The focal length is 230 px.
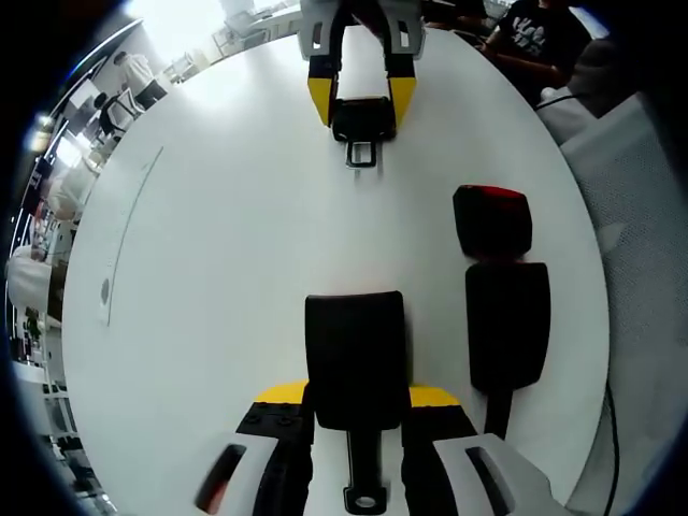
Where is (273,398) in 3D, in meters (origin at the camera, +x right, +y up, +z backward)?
(-0.034, -0.052, -0.080)

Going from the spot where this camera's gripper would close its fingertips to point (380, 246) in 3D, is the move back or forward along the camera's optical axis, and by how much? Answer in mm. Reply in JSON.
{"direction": "forward", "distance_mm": 25}

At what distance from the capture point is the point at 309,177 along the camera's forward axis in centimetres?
15.8

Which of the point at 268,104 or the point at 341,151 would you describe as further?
the point at 268,104

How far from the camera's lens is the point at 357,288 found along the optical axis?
135 millimetres

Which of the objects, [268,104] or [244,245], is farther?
[268,104]

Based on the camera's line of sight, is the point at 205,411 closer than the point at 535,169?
Yes

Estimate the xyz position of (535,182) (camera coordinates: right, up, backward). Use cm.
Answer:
(16.1, 8.2, -14.3)

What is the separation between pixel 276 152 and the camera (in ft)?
0.55

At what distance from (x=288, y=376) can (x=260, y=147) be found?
7.52 inches

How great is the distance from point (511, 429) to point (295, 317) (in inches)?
6.65

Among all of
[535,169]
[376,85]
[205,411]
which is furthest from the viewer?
[376,85]

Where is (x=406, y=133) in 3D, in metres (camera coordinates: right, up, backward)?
(0.044, 0.118, -0.162)

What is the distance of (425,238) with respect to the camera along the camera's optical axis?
13.9 centimetres

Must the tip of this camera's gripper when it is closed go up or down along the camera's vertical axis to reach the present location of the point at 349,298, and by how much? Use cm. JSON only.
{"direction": "up", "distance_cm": 4.7}

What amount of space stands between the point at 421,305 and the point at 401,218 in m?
0.06

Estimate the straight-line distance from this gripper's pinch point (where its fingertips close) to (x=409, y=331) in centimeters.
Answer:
3.9

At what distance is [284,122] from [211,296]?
0.17 metres

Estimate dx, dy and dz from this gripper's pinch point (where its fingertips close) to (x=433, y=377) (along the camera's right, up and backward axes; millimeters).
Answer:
(43, -3, -3)

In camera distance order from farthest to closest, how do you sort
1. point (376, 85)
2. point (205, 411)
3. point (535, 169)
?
point (376, 85) → point (535, 169) → point (205, 411)

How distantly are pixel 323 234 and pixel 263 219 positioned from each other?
0.157 feet

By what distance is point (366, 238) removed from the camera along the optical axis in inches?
5.60

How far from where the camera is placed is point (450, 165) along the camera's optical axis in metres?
0.15

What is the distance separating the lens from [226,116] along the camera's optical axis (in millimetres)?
199

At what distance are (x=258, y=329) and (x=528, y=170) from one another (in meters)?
0.26

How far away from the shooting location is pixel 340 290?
0.445ft

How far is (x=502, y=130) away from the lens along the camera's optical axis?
159mm
